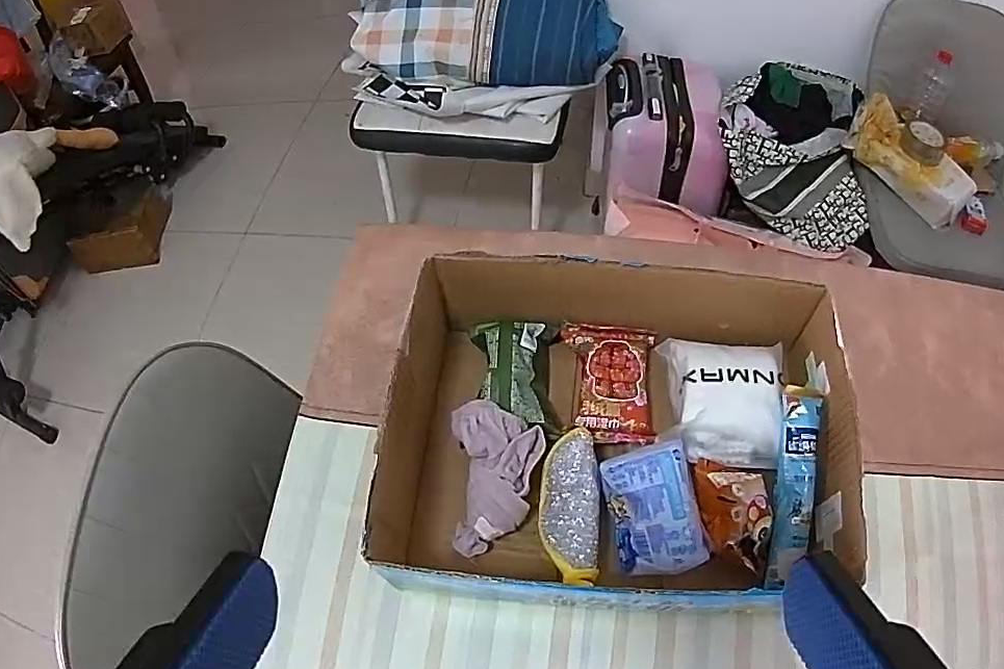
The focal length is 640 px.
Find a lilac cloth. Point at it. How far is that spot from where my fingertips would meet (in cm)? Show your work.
Where the fingertips would meet: pixel (523, 539), depth ≈ 13.1 cm
Lilac cloth: pixel (502, 451), depth ≈ 46.7 cm
Ahead = object depth - fingertip depth = 46.7 - 13.1 = 33.6 cm
Right of the fingertips ≈ -1.7 cm
Down from the fingertips ≈ 2.3 cm
Distance = √(ahead² + right² + down²) = √(33.6² + (-1.7)² + 2.3²) = 33.7 cm
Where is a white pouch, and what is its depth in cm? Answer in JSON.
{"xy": [727, 389], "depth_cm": 48.4}
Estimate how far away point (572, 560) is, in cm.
43.2
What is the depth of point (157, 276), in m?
1.557
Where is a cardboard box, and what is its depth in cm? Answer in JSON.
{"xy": [120, 238], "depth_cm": 150.4}
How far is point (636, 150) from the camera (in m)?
1.097
